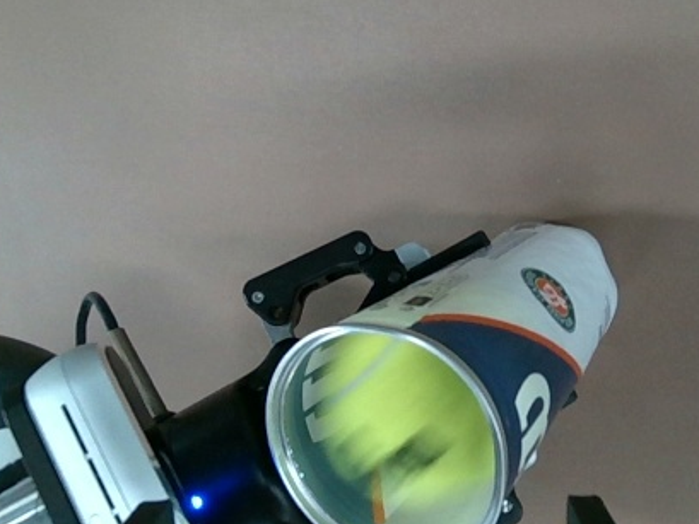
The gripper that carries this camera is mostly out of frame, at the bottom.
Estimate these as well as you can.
**Compute the distance along the gripper's forward axis from the finger tips to the blurred yellow tennis ball @ (378, 436). Use cm. Reply in plain English.**
About 4.9 centimetres along the axis.

